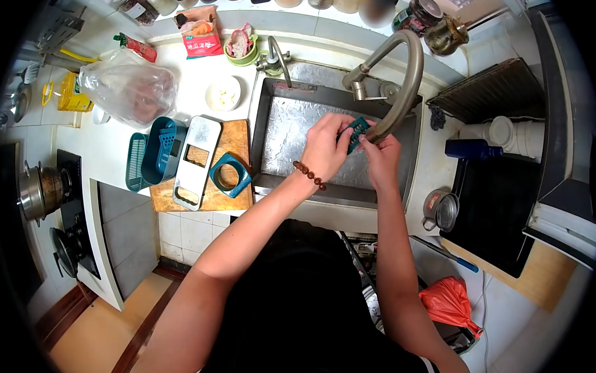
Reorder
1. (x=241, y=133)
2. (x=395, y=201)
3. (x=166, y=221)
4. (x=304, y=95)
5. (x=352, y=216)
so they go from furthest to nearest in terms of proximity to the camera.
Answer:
(x=166, y=221) > (x=304, y=95) > (x=352, y=216) > (x=241, y=133) > (x=395, y=201)

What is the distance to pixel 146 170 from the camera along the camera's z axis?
1.637 ft

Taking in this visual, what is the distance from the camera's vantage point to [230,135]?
22.00 inches

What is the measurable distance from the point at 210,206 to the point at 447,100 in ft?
2.895

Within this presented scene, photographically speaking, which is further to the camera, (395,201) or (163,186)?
(163,186)

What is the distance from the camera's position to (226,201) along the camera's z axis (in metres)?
0.600

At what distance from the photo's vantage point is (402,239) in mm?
339

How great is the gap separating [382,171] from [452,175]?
1.819ft

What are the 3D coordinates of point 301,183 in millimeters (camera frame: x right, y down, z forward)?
(6, -4, 331)

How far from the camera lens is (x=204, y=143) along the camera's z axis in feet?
1.781

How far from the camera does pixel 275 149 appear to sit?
80.9 cm

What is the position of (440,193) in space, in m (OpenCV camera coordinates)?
(0.514, 0.032, 0.595)

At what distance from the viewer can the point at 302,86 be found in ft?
1.996

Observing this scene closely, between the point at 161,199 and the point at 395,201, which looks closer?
the point at 395,201

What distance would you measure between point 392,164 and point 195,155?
0.549 meters

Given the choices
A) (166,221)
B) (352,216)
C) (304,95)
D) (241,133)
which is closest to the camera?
(241,133)

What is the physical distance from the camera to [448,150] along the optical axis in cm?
62.0

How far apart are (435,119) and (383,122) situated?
52.0cm

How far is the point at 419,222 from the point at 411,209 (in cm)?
7.0

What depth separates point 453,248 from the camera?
0.599 metres

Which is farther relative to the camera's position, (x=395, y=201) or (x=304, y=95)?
(x=304, y=95)

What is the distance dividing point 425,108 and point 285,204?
2.083 ft

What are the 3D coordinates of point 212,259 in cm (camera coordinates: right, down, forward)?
(-13.0, 11.2, 27.4)
